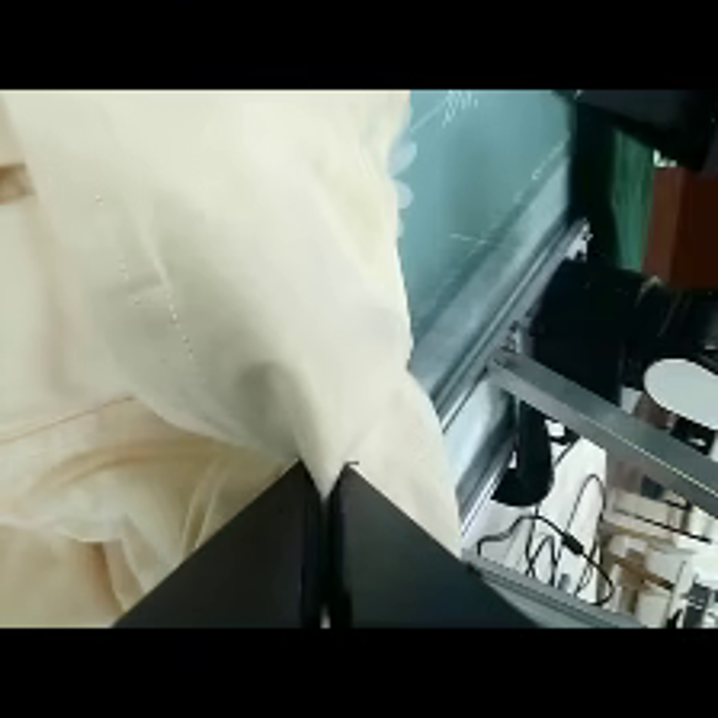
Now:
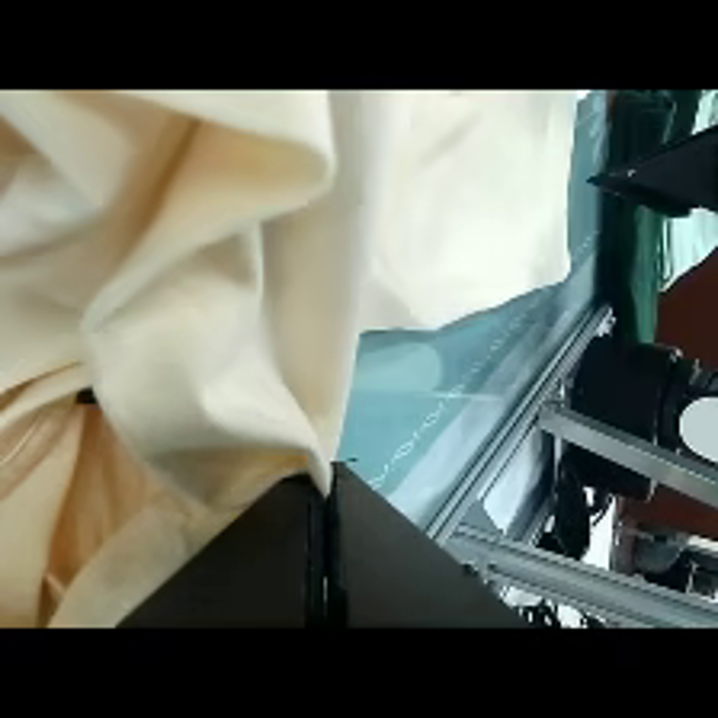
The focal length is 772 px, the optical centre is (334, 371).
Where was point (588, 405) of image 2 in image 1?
[549, 345]
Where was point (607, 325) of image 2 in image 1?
[581, 242]
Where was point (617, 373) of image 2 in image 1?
[581, 310]
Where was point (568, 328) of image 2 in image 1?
[530, 259]
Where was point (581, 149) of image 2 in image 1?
hidden
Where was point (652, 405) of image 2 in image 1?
[615, 350]
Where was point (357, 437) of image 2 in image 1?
hidden
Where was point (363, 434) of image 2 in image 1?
hidden
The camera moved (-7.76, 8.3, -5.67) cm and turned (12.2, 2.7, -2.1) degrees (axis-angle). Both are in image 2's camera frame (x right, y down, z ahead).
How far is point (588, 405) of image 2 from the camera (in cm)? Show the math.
Match in image 1: (549, 345)
Lens distortion: small
With the camera's turn undone = (549, 345) rotated by (-12.2, -2.7, 2.1) degrees = (511, 518)
Shift in y = 518 − 405 = 113 px
Pixels from centre = 518 − 371 = 147 px
Depth = (focal length × move down − pixels from centre × move ahead) / shift = (772 × 8.3 − 147 × (-5.67)) / 113 = (6407.6 − (-833.49)) / 113 = 7241.09 / 113 = 64.1 cm
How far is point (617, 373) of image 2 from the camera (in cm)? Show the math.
Match in image 1: (581, 310)
Lens distortion: small
With the camera's turn undone = (581, 310) rotated by (-12.2, -2.7, 2.1) degrees = (542, 483)
Shift in y = 483 − 373 = 110 px
Pixels from centre = 483 − 371 = 112 px
Depth = (focal length × move down − pixels from centre × move ahead) / shift = (772 × 8.3 − 112 × (-5.67)) / 110 = (6407.6 − (-635.04)) / 110 = 7042.64 / 110 = 64.0 cm
